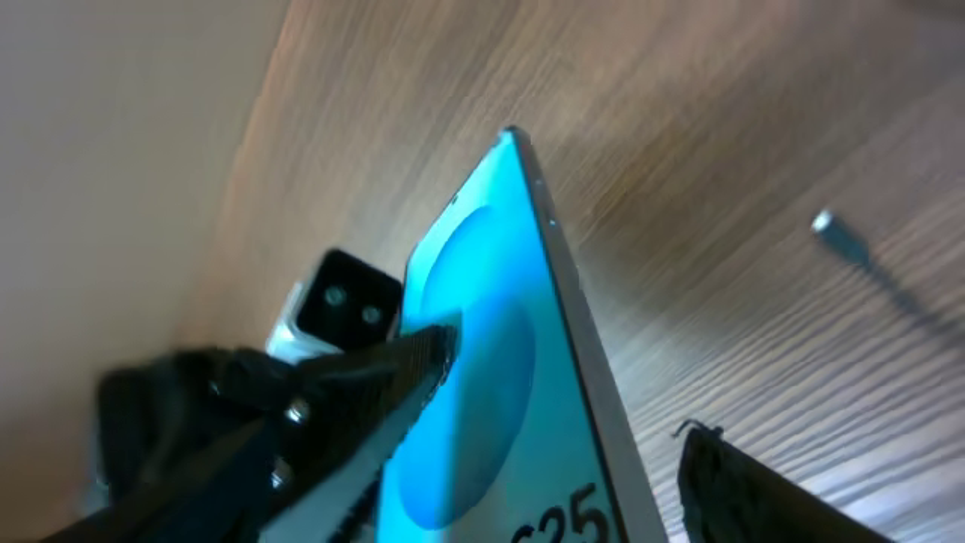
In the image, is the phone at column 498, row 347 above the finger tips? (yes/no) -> yes
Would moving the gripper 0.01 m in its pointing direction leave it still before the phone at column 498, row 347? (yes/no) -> yes
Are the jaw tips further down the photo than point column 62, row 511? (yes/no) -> no
